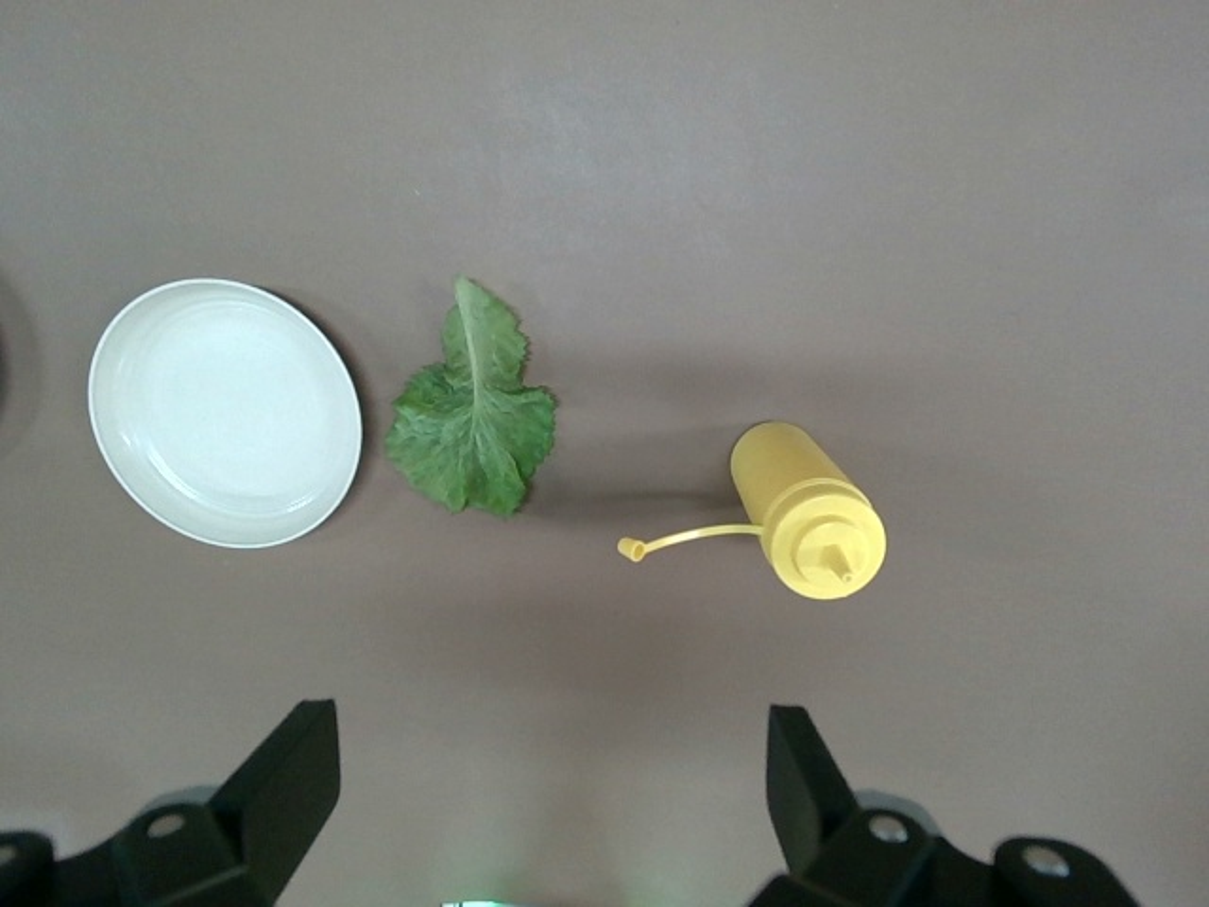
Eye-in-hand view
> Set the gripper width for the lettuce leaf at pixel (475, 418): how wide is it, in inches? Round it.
about 4 in
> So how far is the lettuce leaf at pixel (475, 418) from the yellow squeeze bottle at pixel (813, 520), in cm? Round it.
about 25 cm
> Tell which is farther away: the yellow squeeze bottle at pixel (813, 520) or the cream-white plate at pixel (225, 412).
the cream-white plate
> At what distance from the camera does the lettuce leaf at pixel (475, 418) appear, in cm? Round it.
about 52 cm
